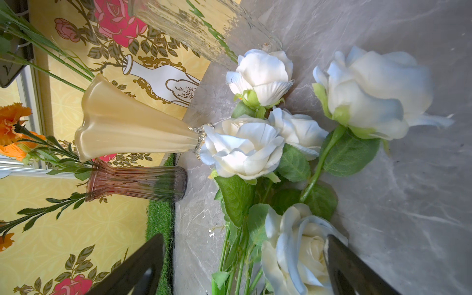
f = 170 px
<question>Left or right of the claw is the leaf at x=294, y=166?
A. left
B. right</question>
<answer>B. right</answer>
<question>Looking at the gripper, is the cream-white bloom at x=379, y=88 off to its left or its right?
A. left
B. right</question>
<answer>B. right</answer>
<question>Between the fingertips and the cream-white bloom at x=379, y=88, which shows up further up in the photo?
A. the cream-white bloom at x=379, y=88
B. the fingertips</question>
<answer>A. the cream-white bloom at x=379, y=88</answer>
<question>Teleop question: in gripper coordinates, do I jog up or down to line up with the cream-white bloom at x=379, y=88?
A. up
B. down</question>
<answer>A. up</answer>
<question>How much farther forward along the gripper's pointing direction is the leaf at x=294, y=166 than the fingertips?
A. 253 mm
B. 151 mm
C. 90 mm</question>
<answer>C. 90 mm</answer>
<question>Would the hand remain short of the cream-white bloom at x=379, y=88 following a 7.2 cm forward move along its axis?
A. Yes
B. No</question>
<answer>B. No</answer>
